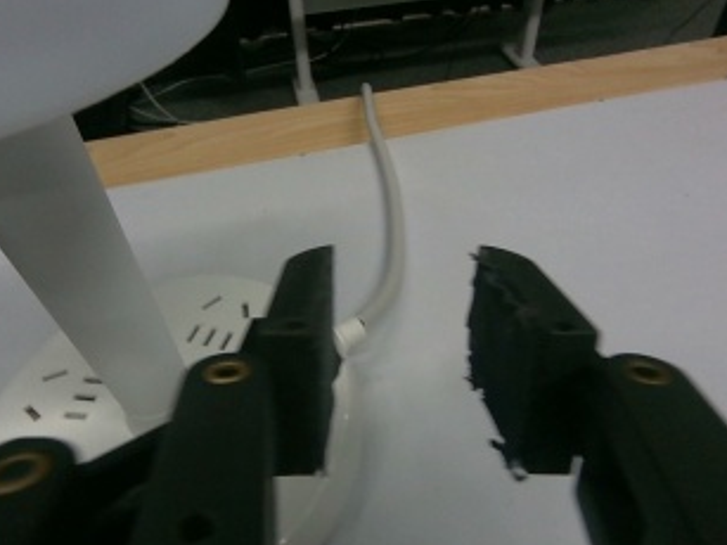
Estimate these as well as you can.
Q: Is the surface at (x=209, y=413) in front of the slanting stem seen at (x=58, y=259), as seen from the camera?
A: Yes.
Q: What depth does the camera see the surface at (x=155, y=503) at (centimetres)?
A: ~5.1 cm.
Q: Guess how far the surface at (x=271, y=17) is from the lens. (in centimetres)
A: ~155.1 cm.
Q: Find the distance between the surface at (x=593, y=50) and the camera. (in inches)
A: ~70.9 in.
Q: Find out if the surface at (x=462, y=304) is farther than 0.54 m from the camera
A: No.
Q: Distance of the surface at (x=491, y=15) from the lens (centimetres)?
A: ~198.8 cm.
